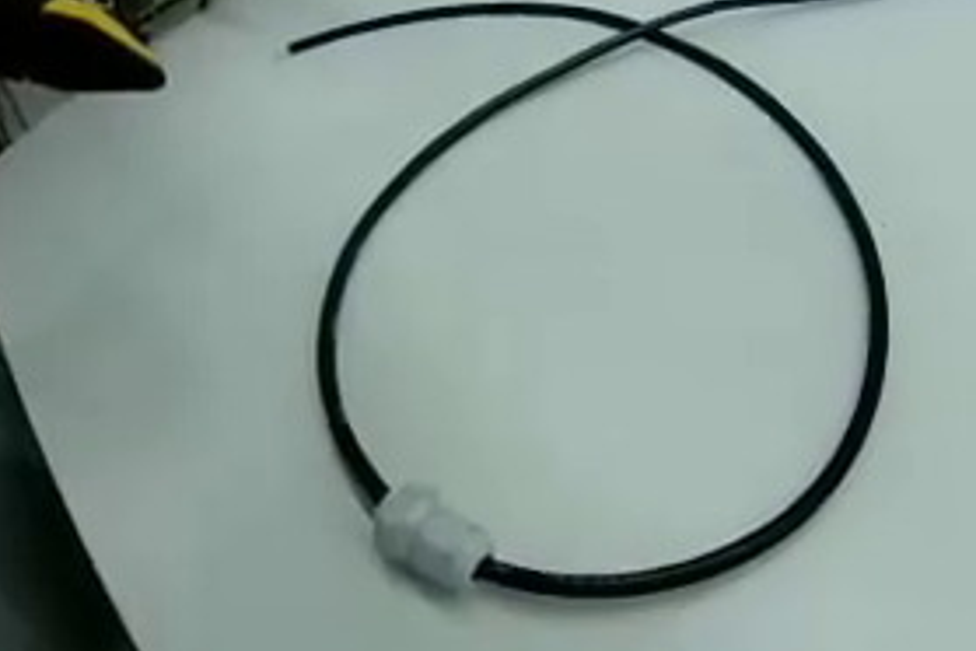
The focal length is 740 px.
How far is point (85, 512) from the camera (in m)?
0.24
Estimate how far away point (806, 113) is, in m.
0.28
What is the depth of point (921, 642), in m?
0.16
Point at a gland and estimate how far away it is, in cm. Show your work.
Position in the image: (428, 533)
Opposite edges: (380, 507), (478, 568)
Size in pixels = √((478 − 380)² + (568 − 507)²) = 115 px
Actual size ≈ 3.1 cm
Depth = focal length × actual size / size in pixels = 740 × 3.1 / 115 = 19.9 cm
